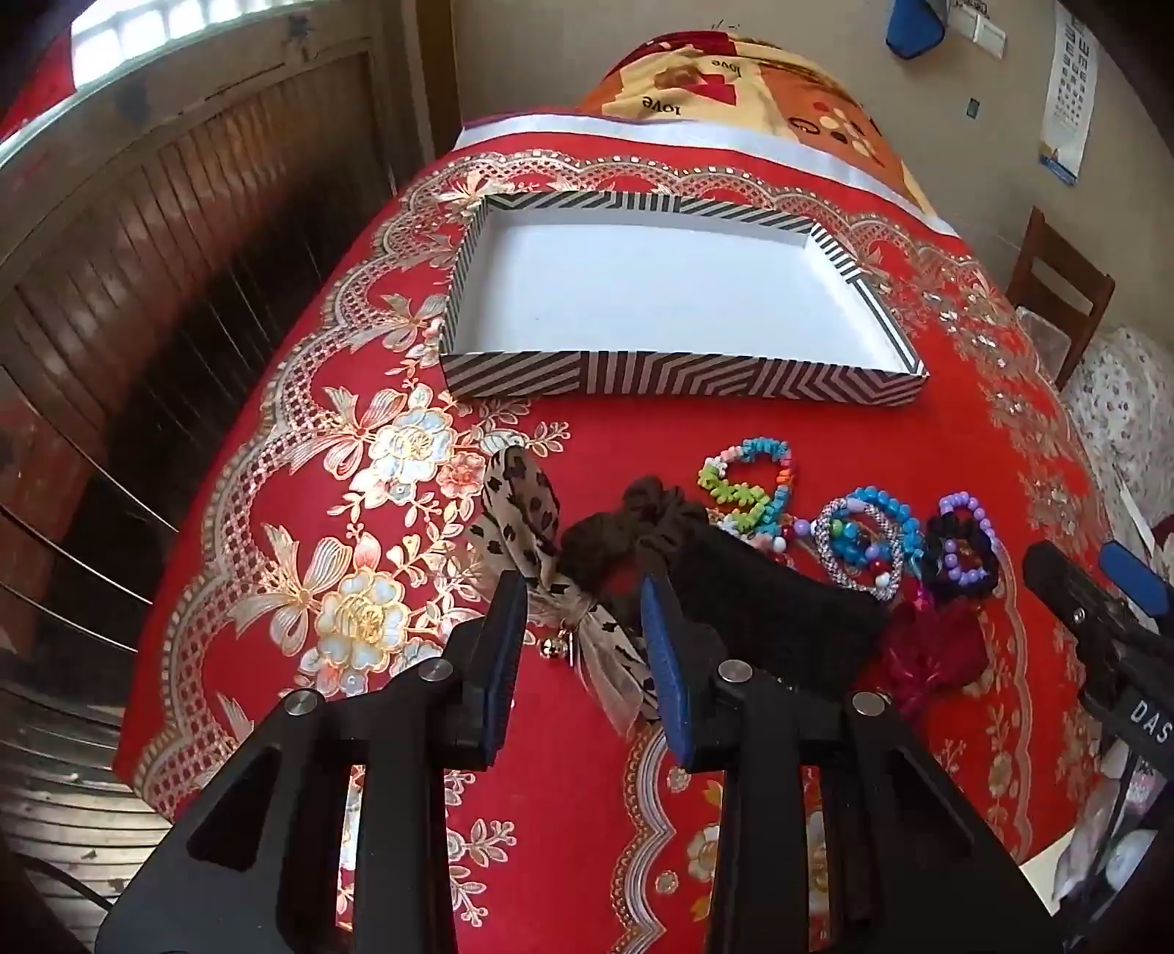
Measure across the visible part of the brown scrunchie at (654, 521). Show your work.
True size ≈ 4.4 cm
Opposite edges: (583, 519), (667, 569)
Apparent size = √((667 - 583)² + (569 - 519)²) = 98 px
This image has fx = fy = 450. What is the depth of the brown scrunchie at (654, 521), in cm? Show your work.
Distance from the camera = focal length · true size / apparent size = 450 · 4.4 / 98 = 20.2 cm
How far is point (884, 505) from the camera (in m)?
0.227
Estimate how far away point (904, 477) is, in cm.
24.5
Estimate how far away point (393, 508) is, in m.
0.226
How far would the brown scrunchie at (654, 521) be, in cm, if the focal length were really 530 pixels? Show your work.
Distance from the camera = focal length · true size / apparent size = 530 · 4.4 / 98 = 23.8 cm
